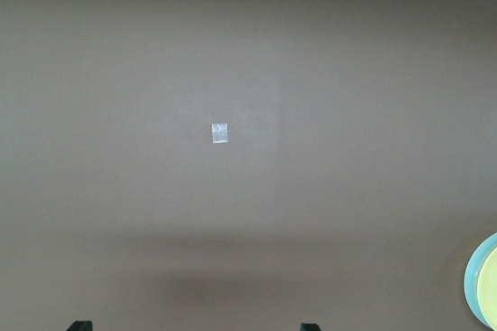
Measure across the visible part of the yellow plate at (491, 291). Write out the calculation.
Physical span ≈ 12.3 cm
Edges: (491, 251), (491, 327)
Span in the image = 327 - 251 = 76 px
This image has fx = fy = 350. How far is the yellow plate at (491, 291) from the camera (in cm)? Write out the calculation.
Distance from the camera = focal length · physical span / span in the image = 350 · 12.3 / 76 = 56.6 cm
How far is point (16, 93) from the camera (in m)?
0.558
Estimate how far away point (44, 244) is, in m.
0.581
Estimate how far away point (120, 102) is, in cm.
55.5
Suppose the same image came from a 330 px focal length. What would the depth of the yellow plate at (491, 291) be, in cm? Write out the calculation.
Distance from the camera = focal length · physical span / span in the image = 330 · 12.3 / 76 = 53.4 cm
